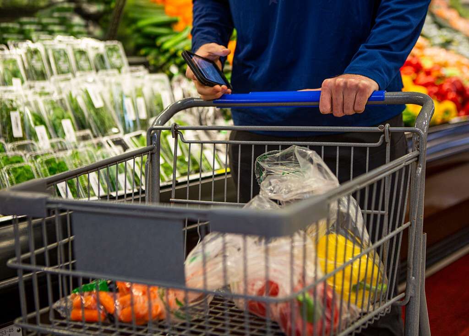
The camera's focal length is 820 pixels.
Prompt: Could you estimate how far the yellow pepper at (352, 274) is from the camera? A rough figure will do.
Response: Around 1.4 m

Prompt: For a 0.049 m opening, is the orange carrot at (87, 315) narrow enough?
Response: Yes

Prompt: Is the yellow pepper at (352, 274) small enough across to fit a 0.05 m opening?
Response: No

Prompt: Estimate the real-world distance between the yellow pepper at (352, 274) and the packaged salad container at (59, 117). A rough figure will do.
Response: Around 1.6 m

